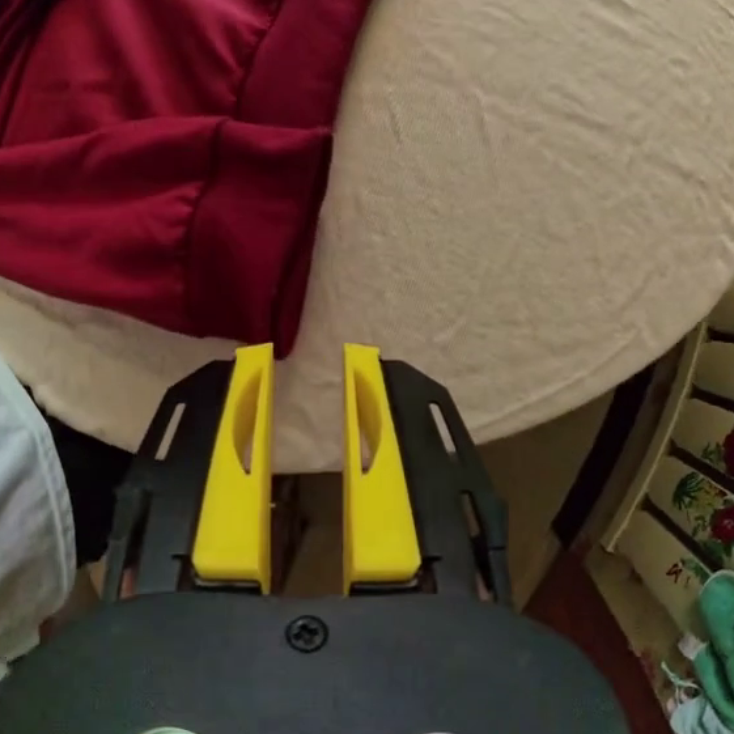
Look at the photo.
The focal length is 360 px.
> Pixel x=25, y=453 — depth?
20.5 centimeters.
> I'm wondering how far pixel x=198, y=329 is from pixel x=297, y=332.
6.2 centimeters.
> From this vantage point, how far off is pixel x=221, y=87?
17.6 centimeters.
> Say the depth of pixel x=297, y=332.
21.1 centimeters.
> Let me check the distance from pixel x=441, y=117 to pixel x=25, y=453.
39.0 centimeters.
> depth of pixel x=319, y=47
16.6 centimeters.
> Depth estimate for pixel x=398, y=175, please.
19.1 centimeters.
